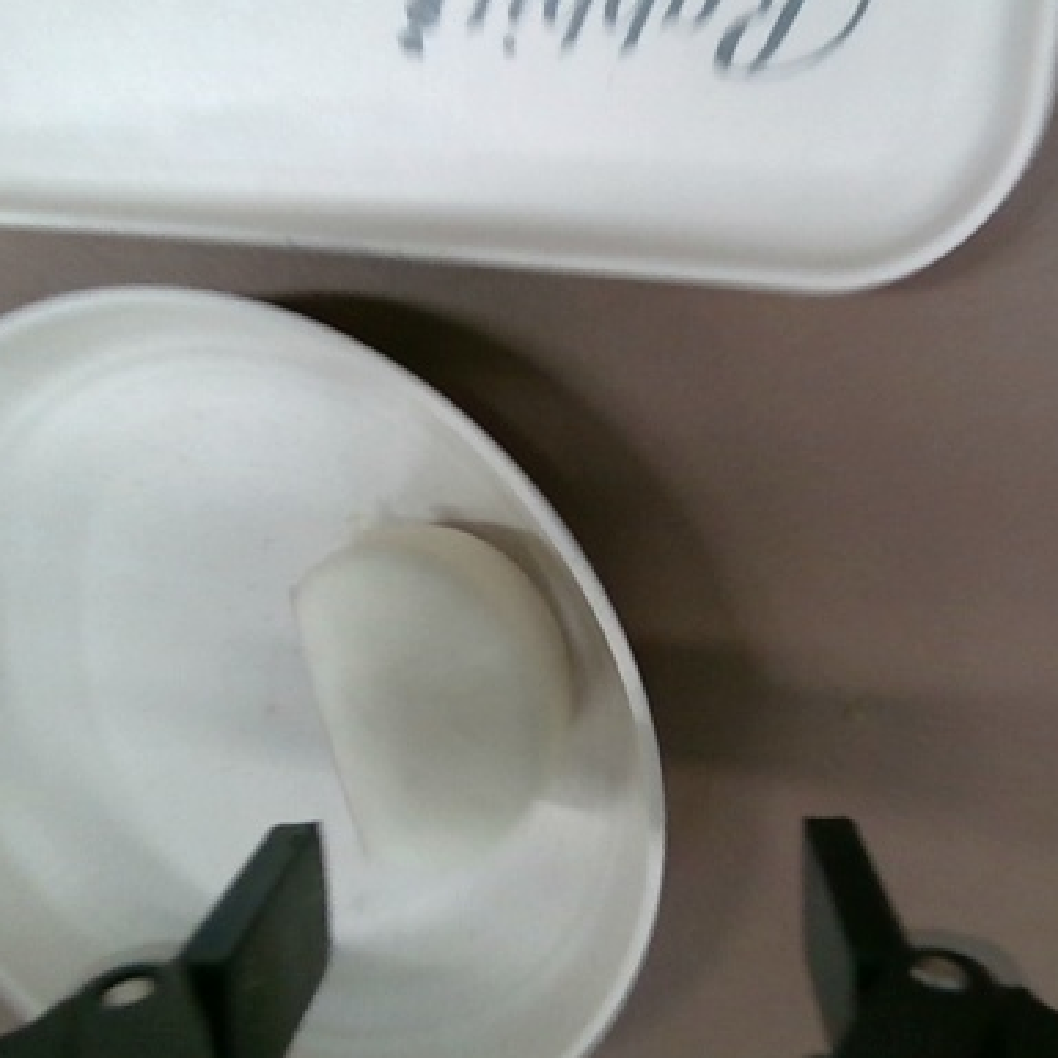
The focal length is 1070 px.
- Roughly how far is the plate located at (x=53, y=633) from the bun located at (x=438, y=682) in the actual scene? No need to be exact.
- About 4 inches, straight-line.
- Planning a pinch grasp on the bun: how wide is it? No need to be exact.
- About 2 inches, judging by the image.
- The bun — depth? No need to be exact.
- I'd say 9 inches.
- How far back from the lens is the plate? No need to be exact.
- I'd say 10 inches.
